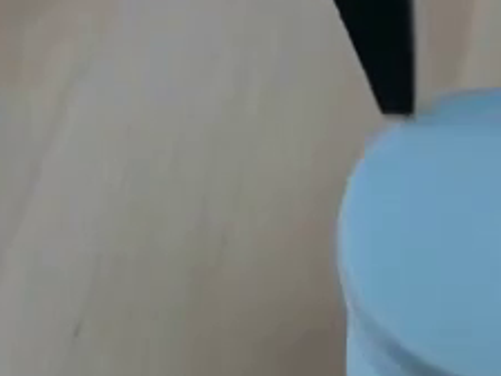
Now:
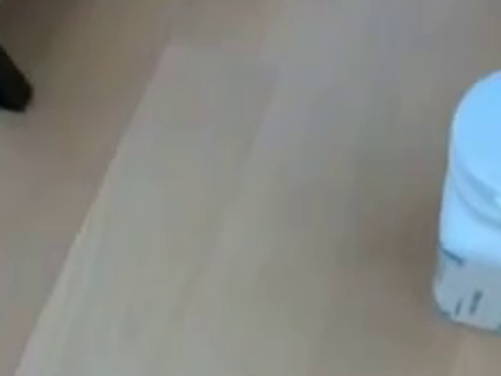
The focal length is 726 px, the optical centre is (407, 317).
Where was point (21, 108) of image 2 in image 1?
out of view
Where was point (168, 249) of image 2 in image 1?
out of view
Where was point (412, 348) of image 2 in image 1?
out of view
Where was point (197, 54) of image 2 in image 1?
out of view
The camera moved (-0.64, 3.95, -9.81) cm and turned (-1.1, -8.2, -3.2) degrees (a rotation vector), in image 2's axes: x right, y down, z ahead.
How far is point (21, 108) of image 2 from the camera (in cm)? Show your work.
In image 1: out of view, so can't triangulate
Estimated depth ≈ 27.1 cm
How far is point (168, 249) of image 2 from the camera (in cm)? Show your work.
In image 1: out of view, so can't triangulate
Estimated depth ≈ 25.5 cm
